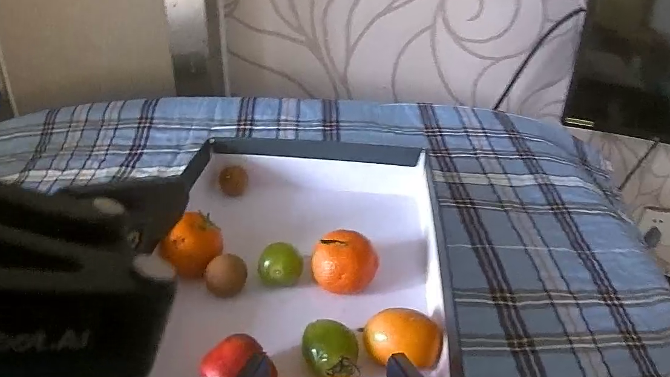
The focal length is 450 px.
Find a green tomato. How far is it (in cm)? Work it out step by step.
Position in the image: (282, 262)
Edge pixels: (258, 264), (302, 264)
Size in the image = 302 - 258 = 44 px
True size ≈ 2.6 cm
Depth = focal length × true size / size in the image = 450 × 2.6 / 44 = 26.6 cm
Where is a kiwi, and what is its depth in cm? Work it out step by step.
Position in the image: (224, 276)
Edge pixels: (225, 253), (225, 297)
Size in the image = 297 - 253 = 44 px
True size ≈ 2.5 cm
Depth = focal length × true size / size in the image = 450 × 2.5 / 44 = 25.6 cm
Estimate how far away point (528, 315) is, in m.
0.257
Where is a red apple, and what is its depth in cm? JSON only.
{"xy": [224, 361], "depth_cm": 19.0}
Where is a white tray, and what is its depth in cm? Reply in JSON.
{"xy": [295, 199], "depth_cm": 33.5}
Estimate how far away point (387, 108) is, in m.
0.451
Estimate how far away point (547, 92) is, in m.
0.563
